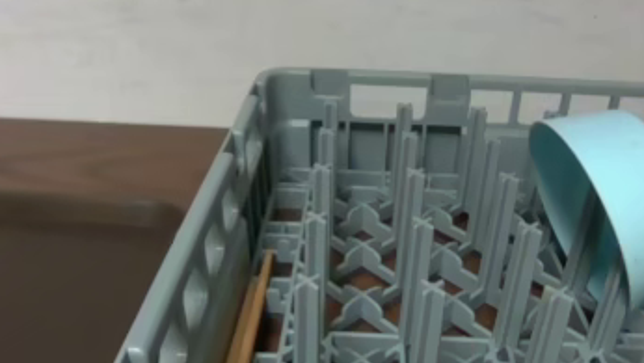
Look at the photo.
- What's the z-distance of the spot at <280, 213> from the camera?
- It's about 464 millimetres away.
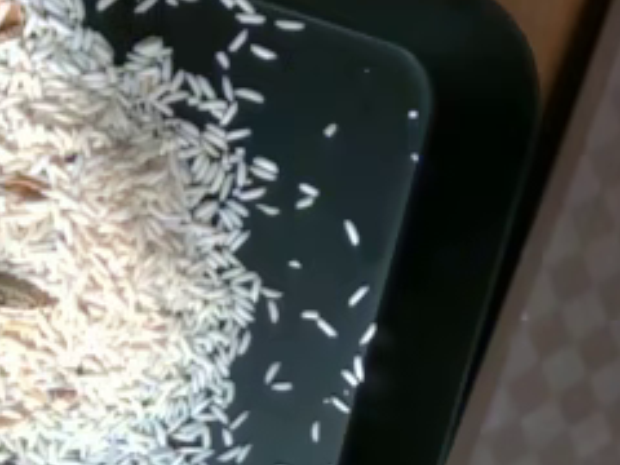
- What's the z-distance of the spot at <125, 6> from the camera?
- It's about 201 millimetres away.
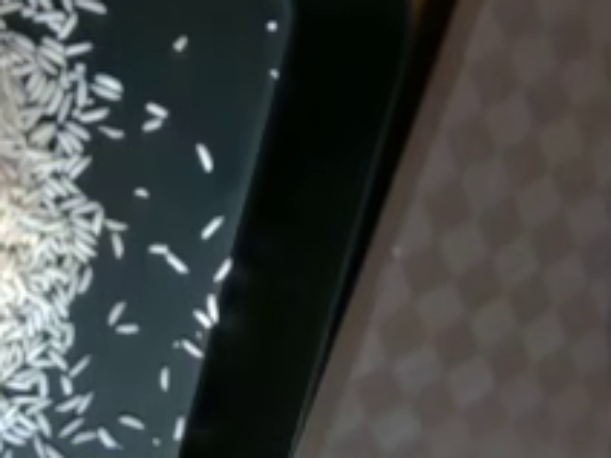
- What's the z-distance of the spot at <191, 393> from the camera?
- It's about 234 millimetres away.
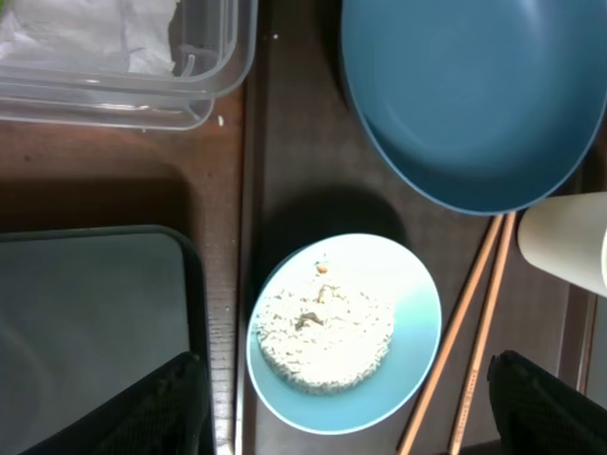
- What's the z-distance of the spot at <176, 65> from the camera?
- It's about 226 millimetres away.
